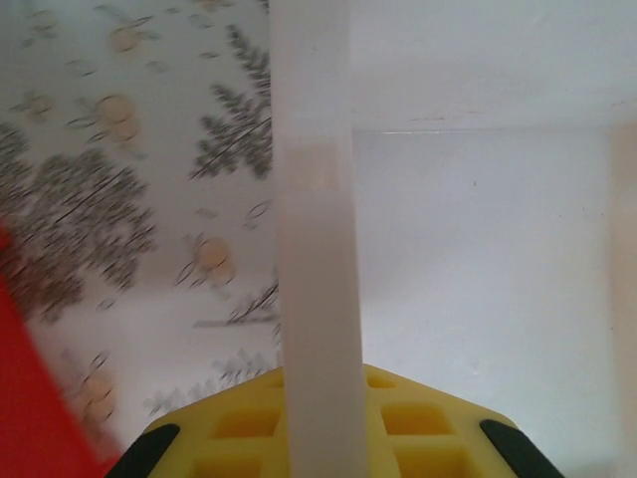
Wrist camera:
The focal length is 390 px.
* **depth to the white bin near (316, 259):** 2.2 inches.
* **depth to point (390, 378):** 3.1 inches.
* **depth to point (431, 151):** 5.4 inches.
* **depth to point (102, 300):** 5.3 inches.
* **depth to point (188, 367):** 5.4 inches.
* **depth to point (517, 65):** 4.3 inches.
